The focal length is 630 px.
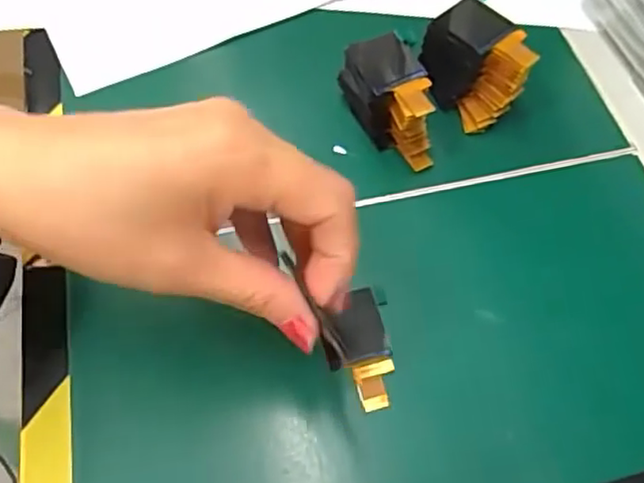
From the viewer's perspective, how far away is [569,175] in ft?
1.023

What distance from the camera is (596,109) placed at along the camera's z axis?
1.097ft

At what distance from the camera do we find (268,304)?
20.7 centimetres

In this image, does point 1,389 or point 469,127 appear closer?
point 469,127

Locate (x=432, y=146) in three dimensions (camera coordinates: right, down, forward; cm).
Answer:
(5.7, -4.8, 32.0)

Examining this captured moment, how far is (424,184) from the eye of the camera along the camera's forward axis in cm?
30.9

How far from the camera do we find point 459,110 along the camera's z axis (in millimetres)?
331

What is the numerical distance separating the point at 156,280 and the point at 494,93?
0.201 meters

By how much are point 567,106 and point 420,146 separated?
0.288ft

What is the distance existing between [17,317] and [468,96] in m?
0.988

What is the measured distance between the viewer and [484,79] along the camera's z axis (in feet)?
1.036

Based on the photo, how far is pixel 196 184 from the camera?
18.4 cm

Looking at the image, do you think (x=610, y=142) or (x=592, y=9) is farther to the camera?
(x=592, y=9)

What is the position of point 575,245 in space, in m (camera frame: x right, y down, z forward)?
(0.124, 0.002, 0.306)

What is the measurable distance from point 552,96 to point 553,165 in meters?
0.045

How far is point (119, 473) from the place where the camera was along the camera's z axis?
32.8cm

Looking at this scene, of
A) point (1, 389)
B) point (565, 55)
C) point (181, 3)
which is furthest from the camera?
point (1, 389)

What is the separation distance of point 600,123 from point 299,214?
0.692ft

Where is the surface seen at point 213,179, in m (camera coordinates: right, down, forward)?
(-0.032, -0.018, 0.185)

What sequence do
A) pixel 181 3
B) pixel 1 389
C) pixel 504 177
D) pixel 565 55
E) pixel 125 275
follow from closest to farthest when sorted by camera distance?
pixel 125 275 → pixel 504 177 → pixel 565 55 → pixel 181 3 → pixel 1 389

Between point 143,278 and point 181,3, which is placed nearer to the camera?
point 143,278

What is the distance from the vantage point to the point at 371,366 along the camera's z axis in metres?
0.260

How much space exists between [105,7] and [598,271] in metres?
0.328
